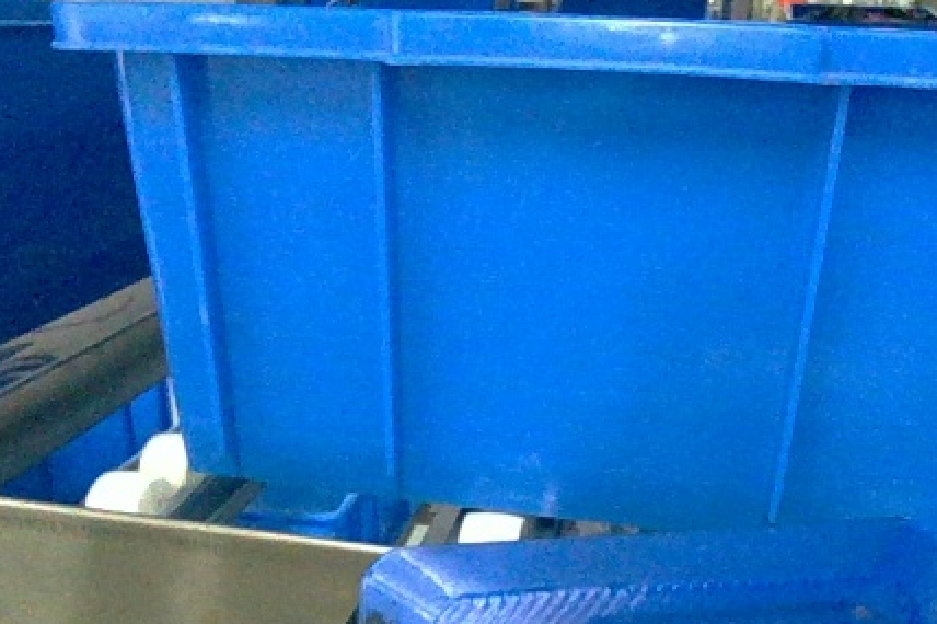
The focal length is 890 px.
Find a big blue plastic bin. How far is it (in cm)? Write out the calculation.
Pixel: (504, 347)
Opposite edges: (612, 519), (637, 23)
Size in the image = √((637 - 612)² + (519 - 23)²) = 497 px
Actual size ≈ 16.0 cm
Depth = focal length · actual size / size in the image = 890 · 16.0 / 497 = 28.7 cm
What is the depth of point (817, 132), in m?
0.248
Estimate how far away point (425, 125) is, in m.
0.268
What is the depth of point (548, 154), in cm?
26.5
